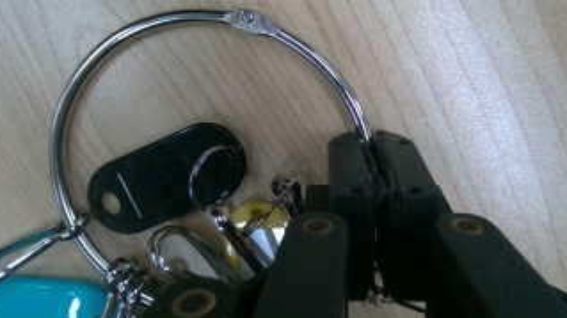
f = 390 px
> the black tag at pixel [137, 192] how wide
Approximately 2.1 centimeters.
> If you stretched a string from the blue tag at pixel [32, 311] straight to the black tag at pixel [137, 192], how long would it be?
Approximately 4.7 centimeters.
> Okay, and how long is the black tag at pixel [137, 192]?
Approximately 4.7 centimeters.
